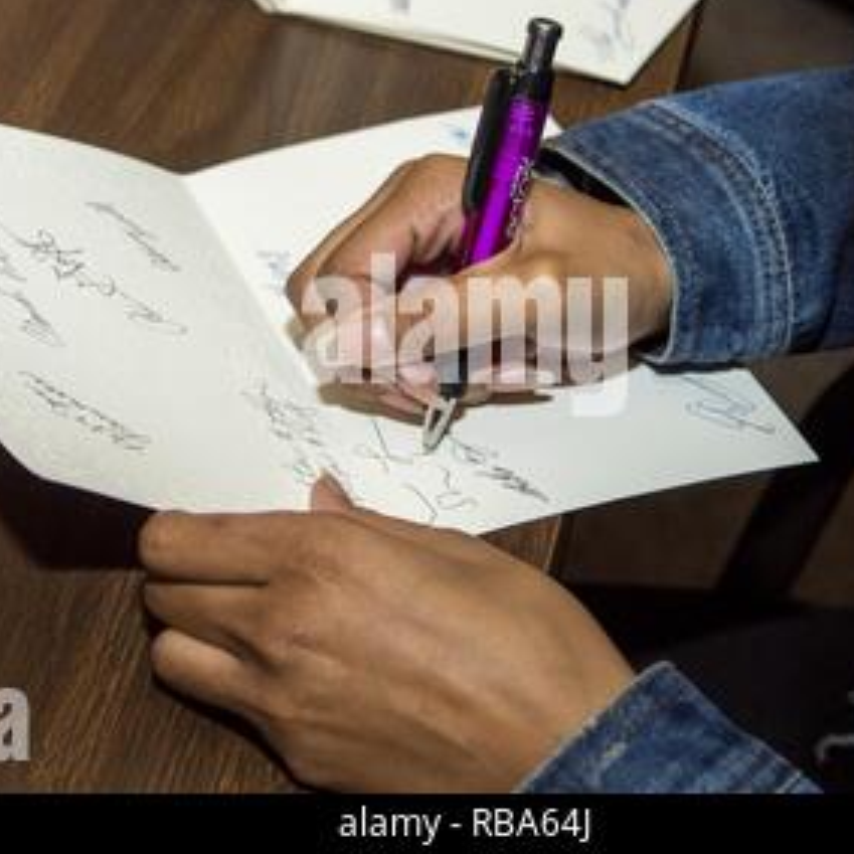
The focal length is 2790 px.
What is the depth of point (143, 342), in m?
0.743
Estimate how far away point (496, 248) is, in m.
0.778
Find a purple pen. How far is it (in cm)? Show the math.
Pixel: (499, 179)
Opposite edges: (430, 451), (541, 19)
Size in the image = sqrt((541 - 430)^2 + (451 - 19)^2) = 446 px
True size ≈ 12.1 cm
Depth = focal length * true size / size in the image = 2790 * 12.1 / 446 = 75.7 cm
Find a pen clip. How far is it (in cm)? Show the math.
Pixel: (487, 137)
Opposite edges: (469, 212), (505, 70)
Size in the image = sqrt((505 - 469)^2 + (212 - 70)^2) = 146 px
True size ≈ 4.0 cm
Depth = focal length * true size / size in the image = 2790 * 4.0 / 146 = 76.4 cm
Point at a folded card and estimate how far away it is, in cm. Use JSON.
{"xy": [206, 336], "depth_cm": 76.1}
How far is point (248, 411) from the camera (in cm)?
74.5
